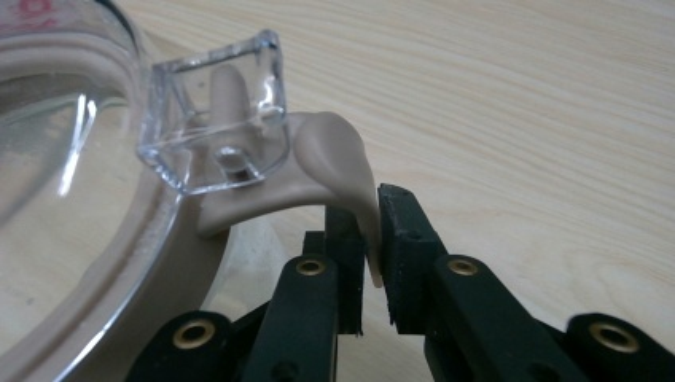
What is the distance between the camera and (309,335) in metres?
0.053

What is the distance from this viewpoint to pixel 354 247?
0.078m

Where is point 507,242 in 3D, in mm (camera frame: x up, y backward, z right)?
(-23, -155, 76)

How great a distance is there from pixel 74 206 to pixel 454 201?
0.184 metres

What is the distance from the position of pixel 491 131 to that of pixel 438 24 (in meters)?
0.100

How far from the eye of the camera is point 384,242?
0.288ft

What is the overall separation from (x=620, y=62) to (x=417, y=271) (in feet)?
0.784

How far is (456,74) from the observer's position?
215 mm

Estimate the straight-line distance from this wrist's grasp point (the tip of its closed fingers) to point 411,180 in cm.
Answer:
6.8

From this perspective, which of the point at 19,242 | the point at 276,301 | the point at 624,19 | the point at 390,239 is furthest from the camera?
the point at 624,19

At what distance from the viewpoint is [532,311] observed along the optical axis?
0.139 metres

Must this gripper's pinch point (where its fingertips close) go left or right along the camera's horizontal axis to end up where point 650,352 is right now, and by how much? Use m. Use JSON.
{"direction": "right", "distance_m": 0.038}

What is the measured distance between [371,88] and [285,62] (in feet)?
0.193

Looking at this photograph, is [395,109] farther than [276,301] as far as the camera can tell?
Yes

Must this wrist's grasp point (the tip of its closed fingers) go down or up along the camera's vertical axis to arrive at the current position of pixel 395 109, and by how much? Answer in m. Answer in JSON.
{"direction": "up", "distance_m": 0.054}

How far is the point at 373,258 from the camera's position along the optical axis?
0.094 m

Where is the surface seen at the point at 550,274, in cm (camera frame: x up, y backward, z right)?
(-3.6, -14.7, 9.1)

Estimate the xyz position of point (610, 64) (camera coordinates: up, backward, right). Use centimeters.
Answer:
(8.0, -21.8, 17.4)

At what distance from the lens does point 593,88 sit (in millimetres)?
207

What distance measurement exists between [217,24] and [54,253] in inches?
6.97

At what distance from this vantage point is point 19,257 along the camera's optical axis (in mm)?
153

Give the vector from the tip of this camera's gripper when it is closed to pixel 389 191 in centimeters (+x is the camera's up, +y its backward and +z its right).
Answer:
(0.6, 1.5, 0.6)

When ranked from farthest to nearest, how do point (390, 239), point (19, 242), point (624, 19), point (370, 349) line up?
point (624, 19) > point (19, 242) > point (370, 349) > point (390, 239)

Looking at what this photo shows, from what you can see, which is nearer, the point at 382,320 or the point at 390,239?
the point at 390,239

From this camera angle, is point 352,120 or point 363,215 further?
point 352,120

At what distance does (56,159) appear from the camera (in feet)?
0.580
